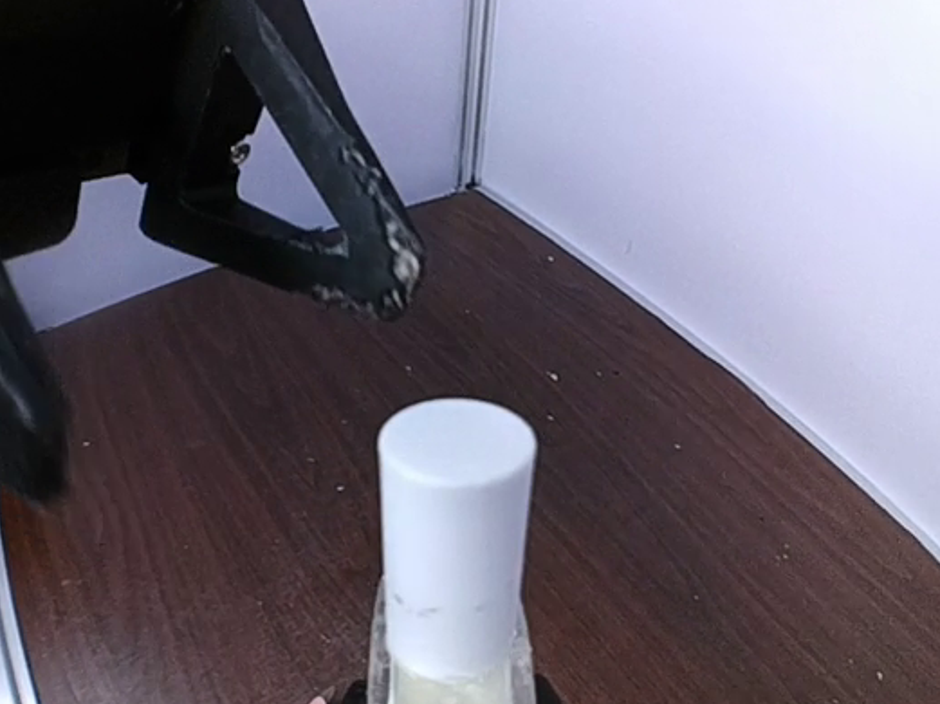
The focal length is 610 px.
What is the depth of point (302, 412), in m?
0.543
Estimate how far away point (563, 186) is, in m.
0.768
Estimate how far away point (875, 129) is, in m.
0.408
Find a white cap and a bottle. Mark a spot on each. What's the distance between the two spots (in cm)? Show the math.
White cap: pixel (457, 457), depth: about 5.8 cm
Bottle: pixel (450, 672), depth: about 6.6 cm
Offset across the image: about 2.7 cm
Depth offset = 6.6 - 5.8 = 0.8 cm
Distance = sqrt(offset across the image^2 + depth offset^2) = sqrt(2.7^2 + 0.8^2) = 2.8 cm
